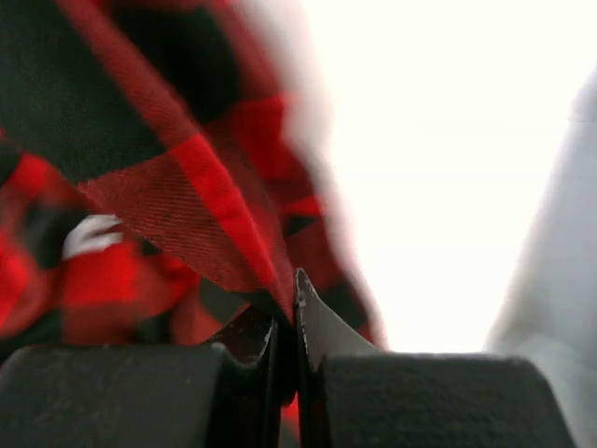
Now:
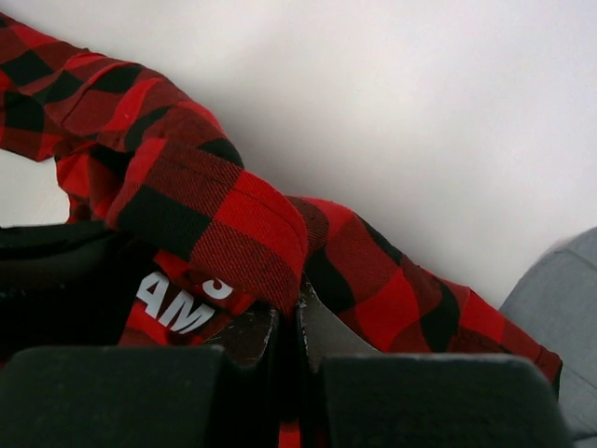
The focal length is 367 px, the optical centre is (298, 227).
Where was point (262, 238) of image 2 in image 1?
moved
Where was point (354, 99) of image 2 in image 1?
out of view
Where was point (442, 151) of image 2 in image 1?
out of view
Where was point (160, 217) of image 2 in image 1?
moved
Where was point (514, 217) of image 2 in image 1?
out of view
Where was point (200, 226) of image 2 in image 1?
moved
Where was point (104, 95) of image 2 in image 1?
out of view
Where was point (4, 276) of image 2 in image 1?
moved
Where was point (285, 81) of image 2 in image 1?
out of view
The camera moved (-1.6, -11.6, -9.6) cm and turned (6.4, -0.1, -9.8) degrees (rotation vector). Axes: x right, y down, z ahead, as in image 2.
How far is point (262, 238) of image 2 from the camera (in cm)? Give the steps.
In image 1: it moved, so can't triangulate
Depth by eye ≈ 11.1 cm
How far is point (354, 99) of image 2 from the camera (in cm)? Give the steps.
In image 1: out of view, so can't triangulate
Depth by eye ≈ 34.7 cm
